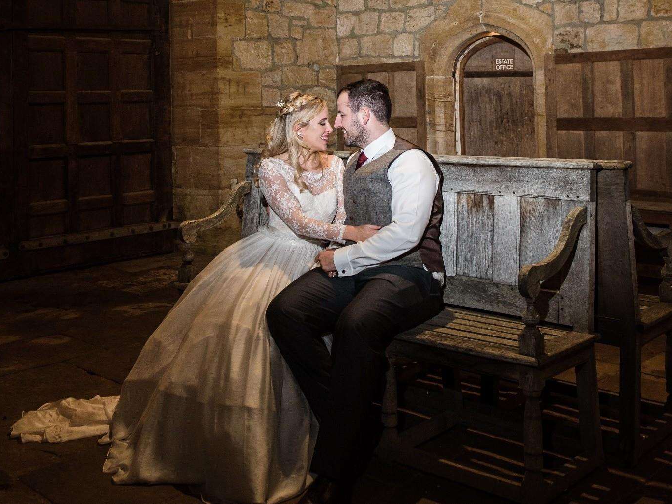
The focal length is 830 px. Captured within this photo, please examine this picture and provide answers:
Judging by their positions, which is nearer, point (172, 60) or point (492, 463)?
point (492, 463)

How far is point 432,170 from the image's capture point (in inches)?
128

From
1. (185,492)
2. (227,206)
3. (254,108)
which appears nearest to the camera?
(185,492)

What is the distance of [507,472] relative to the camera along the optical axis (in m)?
3.19

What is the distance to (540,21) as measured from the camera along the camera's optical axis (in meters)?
6.68

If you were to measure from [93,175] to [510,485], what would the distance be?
5.15 meters

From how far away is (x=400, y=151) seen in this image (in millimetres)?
3272

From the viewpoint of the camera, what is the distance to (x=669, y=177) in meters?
6.16

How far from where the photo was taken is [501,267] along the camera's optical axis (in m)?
3.49

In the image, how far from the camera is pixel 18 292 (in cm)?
618

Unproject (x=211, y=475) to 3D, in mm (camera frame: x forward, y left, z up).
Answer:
(3012, 451, -811)

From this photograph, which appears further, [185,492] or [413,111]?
[413,111]

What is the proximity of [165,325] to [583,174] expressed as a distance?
182cm

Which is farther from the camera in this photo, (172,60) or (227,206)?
(172,60)

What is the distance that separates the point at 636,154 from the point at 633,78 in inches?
22.5

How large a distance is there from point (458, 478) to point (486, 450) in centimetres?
38

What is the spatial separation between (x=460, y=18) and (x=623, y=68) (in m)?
1.52

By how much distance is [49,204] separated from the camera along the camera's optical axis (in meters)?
6.76

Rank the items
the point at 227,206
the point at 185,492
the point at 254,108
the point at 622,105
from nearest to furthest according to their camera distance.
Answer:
the point at 185,492
the point at 227,206
the point at 622,105
the point at 254,108

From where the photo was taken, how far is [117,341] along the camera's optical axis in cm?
485

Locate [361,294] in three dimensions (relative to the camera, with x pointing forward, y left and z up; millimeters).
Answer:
(3139, -97, -159)

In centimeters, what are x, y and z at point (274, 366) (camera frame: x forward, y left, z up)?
(316, 23, -44)

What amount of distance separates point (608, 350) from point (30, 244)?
176 inches
